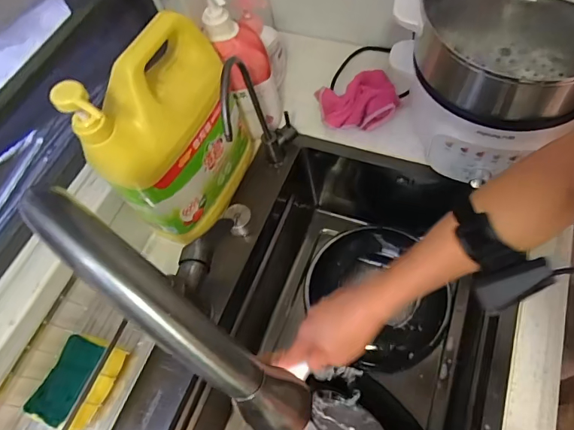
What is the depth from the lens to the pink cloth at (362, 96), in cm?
75.0
